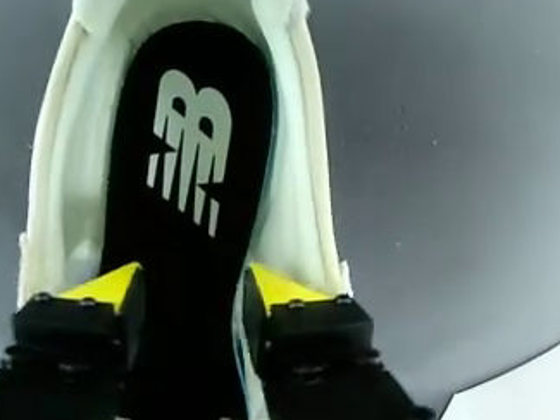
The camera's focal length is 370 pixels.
**What's the depth of pixel (x=33, y=83) in this frame?**
5.5 in.

**In this picture, how far from the camera is pixel (x=348, y=40)?**
Pixel (x=348, y=40) sits about 6.8 in away.

**What depth does the camera see pixel (x=457, y=162) at?**
Depth: 8.1 in.

**What's the length of the vector from pixel (x=76, y=374) to pixel (x=348, y=40)?**
Roughly 7.2 in.

